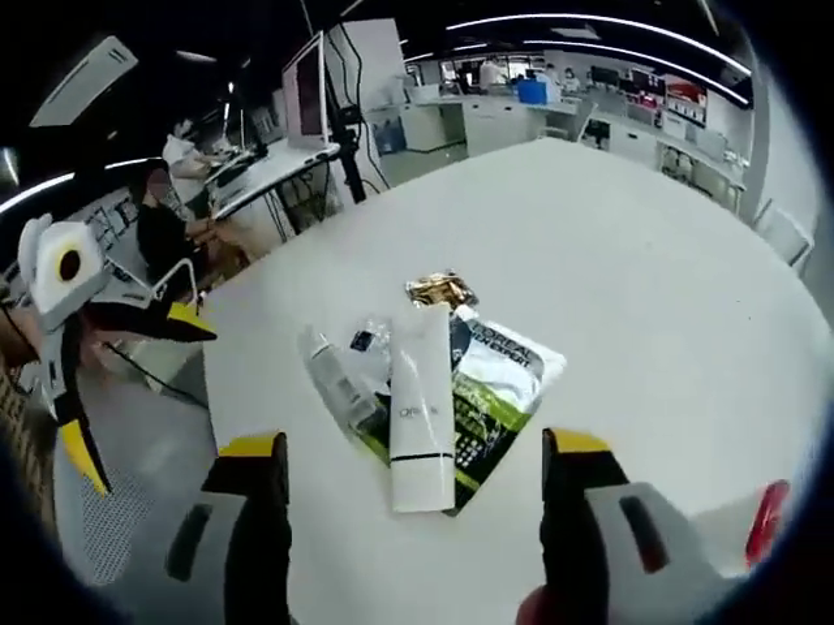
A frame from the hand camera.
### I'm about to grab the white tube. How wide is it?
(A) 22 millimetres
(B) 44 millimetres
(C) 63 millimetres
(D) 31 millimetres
(B) 44 millimetres

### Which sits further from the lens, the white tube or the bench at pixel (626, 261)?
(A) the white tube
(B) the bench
(B) the bench

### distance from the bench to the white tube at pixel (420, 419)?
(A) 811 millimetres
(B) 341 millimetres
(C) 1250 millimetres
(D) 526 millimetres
(B) 341 millimetres

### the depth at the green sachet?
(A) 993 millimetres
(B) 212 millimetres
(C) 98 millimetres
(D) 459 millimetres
(B) 212 millimetres

